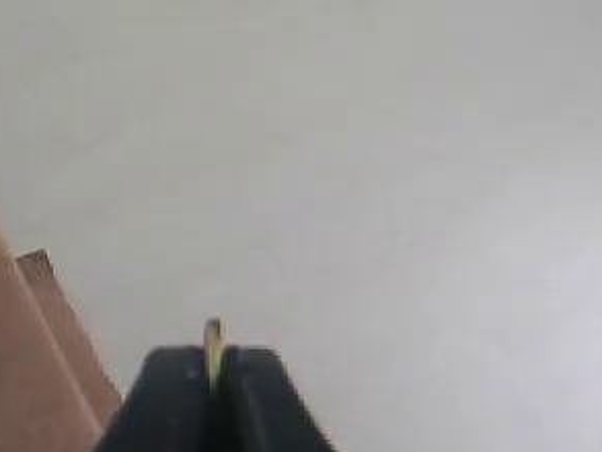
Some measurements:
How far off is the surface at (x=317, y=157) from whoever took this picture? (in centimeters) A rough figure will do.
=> 47
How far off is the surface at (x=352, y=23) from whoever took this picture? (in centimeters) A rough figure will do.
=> 54
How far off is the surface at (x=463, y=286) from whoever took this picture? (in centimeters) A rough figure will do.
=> 46
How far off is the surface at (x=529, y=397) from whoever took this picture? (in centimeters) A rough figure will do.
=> 44
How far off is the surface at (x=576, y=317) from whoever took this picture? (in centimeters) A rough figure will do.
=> 47
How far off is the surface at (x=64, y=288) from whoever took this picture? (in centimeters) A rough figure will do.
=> 38
